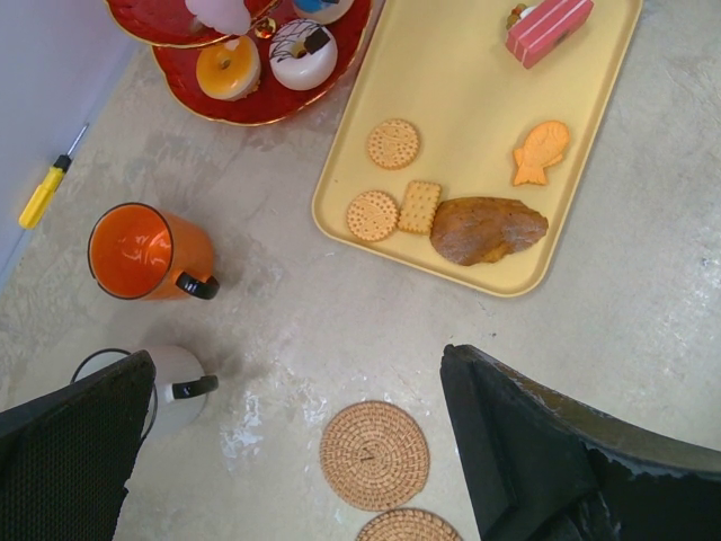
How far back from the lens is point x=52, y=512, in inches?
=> 3.4 in.
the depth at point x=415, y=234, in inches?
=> 17.9 in.
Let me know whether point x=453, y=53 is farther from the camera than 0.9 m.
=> No.
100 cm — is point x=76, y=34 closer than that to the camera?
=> Yes.
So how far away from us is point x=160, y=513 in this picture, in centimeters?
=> 47.8 cm.
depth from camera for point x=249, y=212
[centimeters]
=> 49.1 cm.
